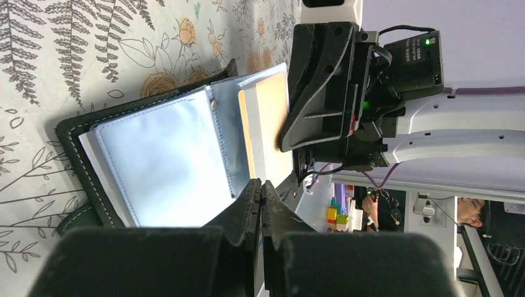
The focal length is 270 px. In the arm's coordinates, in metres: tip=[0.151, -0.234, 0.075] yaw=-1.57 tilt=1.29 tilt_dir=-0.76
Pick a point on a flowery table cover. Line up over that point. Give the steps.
Flowery table cover: pixel (95, 54)
Going straight down, the gripper lands at: (203, 179)
Offset right in the picture: about -0.044 m
Offset up in the picture: about 0.067 m
Picture right, in the arm's axes = (cos(yaw), sin(yaw)) = (cos(-1.57), sin(-1.57)) = (0.001, -1.000)
Picture up, in the arm's axes = (-sin(yaw), cos(yaw)) = (1.000, 0.001)
Move = offset right * picture right + offset up * picture up = -0.044 * (0.001, -1.000) + 0.067 * (1.000, 0.001) = (0.067, 0.044) m
New position = tip + move = (0.151, -0.234) + (0.067, 0.044) = (0.218, -0.190) m
Length of the move = sqrt(0.067^2 + 0.044^2) = 0.080 m
Already lined up (within 0.02 m)? 0.080 >= 0.02, so no
